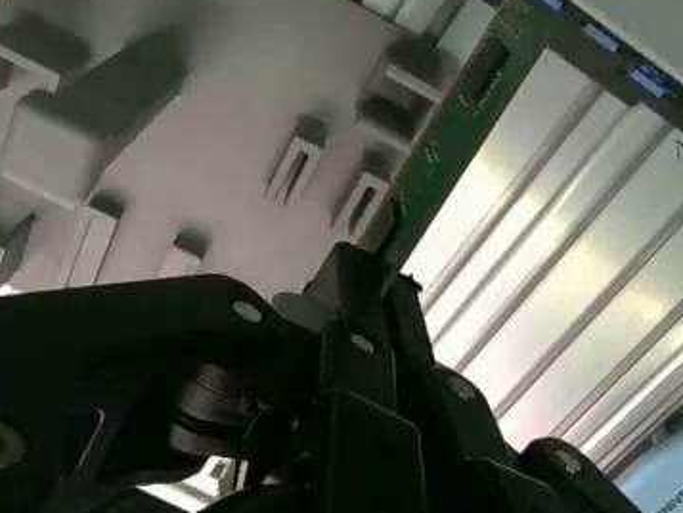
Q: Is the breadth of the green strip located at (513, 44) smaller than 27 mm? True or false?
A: true
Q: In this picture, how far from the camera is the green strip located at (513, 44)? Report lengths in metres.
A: 0.160 m
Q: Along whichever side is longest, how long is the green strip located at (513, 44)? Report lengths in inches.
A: 2.4 in
